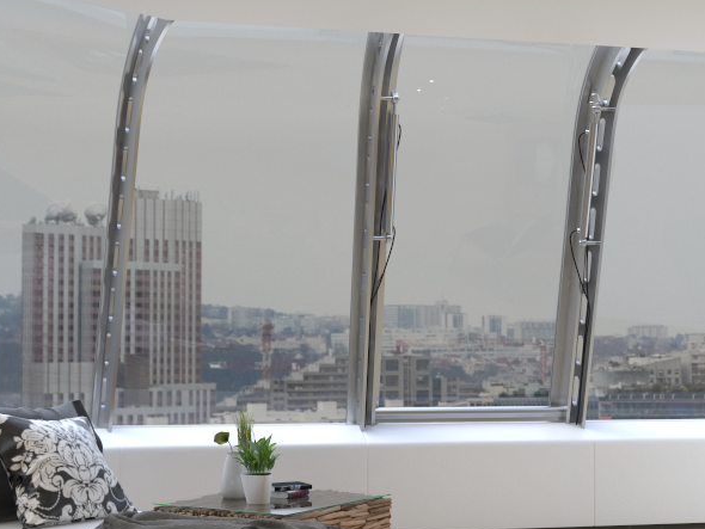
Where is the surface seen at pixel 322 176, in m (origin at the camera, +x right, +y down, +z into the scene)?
(-0.19, -0.57, 6.94)

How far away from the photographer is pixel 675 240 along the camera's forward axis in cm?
736

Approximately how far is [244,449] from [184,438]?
1.36 m

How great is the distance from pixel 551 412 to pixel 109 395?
2.99m

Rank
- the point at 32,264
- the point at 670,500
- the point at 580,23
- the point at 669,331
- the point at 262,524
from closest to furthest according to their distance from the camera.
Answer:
the point at 262,524 → the point at 580,23 → the point at 32,264 → the point at 670,500 → the point at 669,331

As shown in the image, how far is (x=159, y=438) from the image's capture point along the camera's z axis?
6715 millimetres

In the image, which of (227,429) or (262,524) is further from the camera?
(227,429)

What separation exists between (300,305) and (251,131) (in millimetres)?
1176

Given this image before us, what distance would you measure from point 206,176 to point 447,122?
160 cm

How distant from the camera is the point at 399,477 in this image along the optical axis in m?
6.78

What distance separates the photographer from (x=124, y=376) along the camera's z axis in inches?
276

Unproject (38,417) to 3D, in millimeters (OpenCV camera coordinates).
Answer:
(-1468, 719, 5013)

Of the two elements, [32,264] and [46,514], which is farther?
[32,264]

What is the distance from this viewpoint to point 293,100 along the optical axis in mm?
6804

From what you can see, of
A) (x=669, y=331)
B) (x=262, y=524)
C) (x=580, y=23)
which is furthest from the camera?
(x=669, y=331)

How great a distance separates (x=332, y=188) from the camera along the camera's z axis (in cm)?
697

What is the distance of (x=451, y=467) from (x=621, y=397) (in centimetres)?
153

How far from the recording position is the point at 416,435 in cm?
695

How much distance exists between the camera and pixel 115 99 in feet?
21.7

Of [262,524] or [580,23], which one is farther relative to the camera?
[580,23]

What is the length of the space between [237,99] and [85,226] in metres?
1.23

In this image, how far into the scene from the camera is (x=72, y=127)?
651cm

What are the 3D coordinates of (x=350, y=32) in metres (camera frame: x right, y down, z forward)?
(-0.01, -1.40, 6.53)
